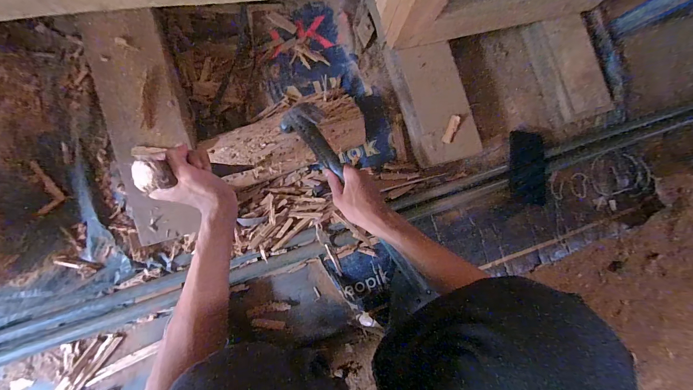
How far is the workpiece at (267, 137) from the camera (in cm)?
57.1
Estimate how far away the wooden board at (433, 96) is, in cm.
60.8
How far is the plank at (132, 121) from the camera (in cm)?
51.5
